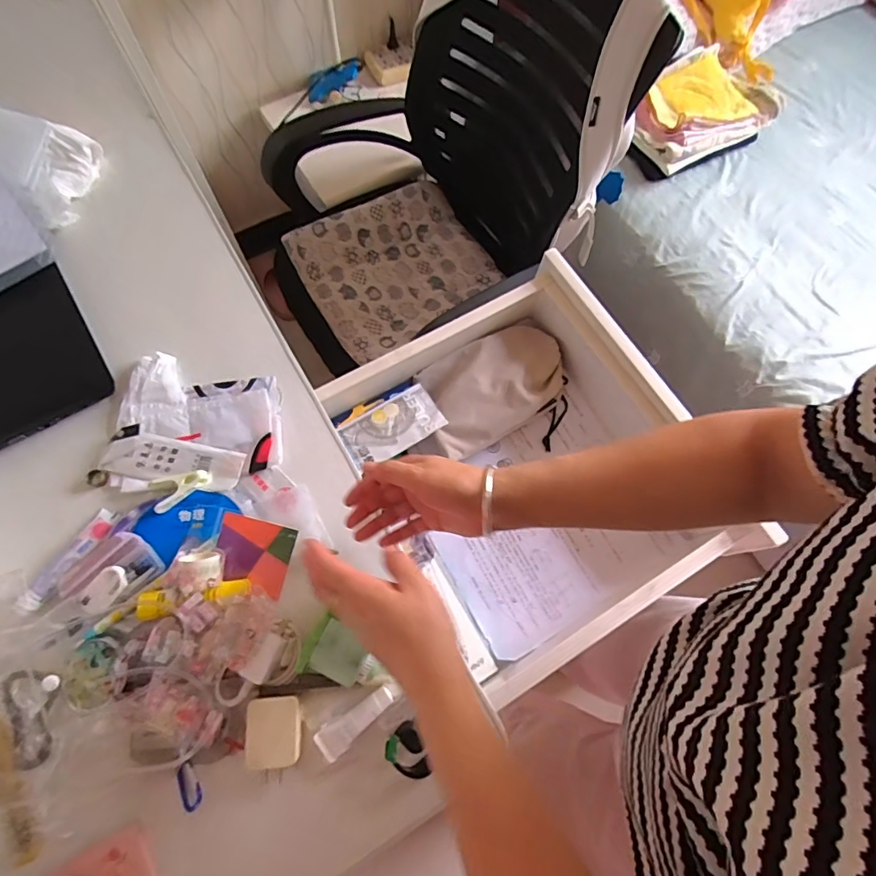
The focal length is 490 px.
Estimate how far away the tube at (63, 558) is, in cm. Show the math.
Opposite edges: (113, 512), (18, 611)
Physical size ≈ 13.7 cm
Size in pixels = sqrt((113 - 18)^2 + (611 - 512)^2) = 137 px
Distance from the camera = focal length * physical size / size in pixels = 490 * 13.7 / 137 = 49.0 cm
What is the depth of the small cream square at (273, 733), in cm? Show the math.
Opposite edges: (273, 697), (273, 770)
Physical size ≈ 6.6 cm
Size in pixels = 770 - 697 = 73 px
Distance from the camera = focal length * physical size / size in pixels = 490 * 6.6 / 73 = 44.3 cm
